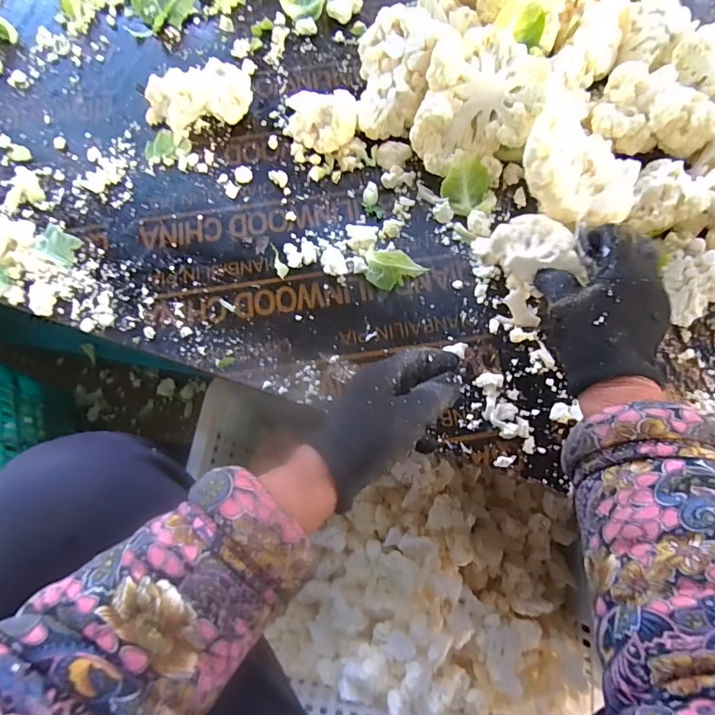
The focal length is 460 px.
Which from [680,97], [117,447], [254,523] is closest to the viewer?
[254,523]

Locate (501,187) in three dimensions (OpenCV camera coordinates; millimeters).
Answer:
(163, -193, 520)

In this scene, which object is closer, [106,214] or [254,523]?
[254,523]

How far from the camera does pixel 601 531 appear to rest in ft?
0.989

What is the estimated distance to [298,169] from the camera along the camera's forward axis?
528mm

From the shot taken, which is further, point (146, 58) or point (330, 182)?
point (146, 58)

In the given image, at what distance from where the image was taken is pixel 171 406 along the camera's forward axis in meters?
0.800

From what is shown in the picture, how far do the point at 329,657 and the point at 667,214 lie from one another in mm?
614

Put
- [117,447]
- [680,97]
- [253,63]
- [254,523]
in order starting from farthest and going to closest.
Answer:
[253,63] → [680,97] → [117,447] → [254,523]

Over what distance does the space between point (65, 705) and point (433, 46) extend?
0.606m

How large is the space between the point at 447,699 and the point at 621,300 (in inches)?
17.55

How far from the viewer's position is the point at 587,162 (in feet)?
1.345

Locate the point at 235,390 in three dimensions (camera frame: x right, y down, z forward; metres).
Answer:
(-0.155, 0.042, 0.583)

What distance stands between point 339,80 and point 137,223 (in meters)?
0.301

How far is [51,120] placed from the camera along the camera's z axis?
0.552 meters

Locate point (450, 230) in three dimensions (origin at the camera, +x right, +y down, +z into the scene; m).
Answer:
(0.101, -0.138, 0.501)

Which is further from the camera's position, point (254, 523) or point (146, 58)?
point (146, 58)

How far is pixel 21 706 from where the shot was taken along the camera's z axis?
0.220 meters

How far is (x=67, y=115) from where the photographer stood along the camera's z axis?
21.88 inches

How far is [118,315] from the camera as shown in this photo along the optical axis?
0.477 metres

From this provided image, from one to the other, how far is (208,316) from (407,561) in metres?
0.353

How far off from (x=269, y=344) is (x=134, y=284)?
6.33 inches

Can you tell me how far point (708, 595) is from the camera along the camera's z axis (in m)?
0.248
